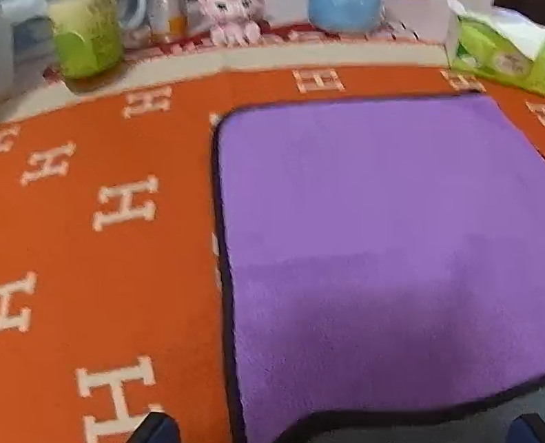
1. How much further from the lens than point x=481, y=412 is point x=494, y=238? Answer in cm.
9.0
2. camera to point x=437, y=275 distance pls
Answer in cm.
24.6
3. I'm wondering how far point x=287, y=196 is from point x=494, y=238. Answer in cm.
14.8
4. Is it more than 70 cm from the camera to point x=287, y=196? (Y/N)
N
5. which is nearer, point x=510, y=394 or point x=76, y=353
point x=510, y=394
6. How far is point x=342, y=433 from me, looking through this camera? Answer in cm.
16.7
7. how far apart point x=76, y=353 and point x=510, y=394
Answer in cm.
24.6
